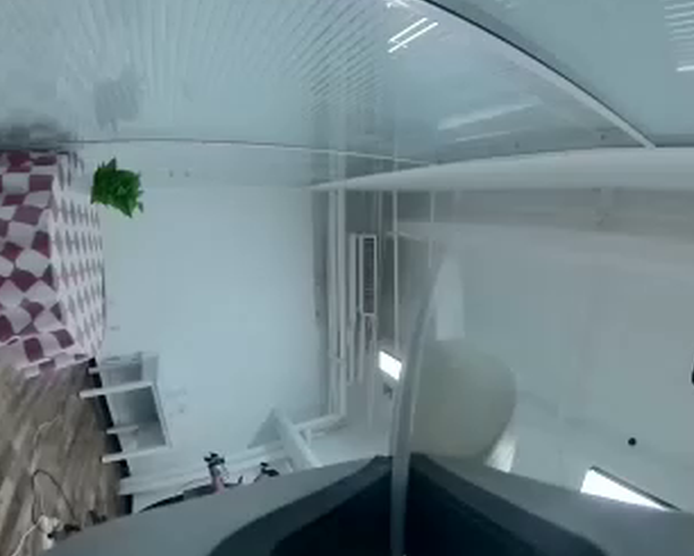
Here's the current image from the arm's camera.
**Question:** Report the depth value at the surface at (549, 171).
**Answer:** About 161 centimetres.

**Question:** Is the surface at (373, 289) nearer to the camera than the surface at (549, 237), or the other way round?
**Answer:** The surface at (549, 237).

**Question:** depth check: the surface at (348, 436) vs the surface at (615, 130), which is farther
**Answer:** The surface at (348, 436).

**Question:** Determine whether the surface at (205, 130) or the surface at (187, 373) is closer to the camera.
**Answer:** The surface at (205, 130).

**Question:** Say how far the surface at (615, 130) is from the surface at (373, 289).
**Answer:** About 294 centimetres.

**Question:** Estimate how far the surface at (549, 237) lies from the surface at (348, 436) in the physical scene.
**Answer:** About 338 centimetres.

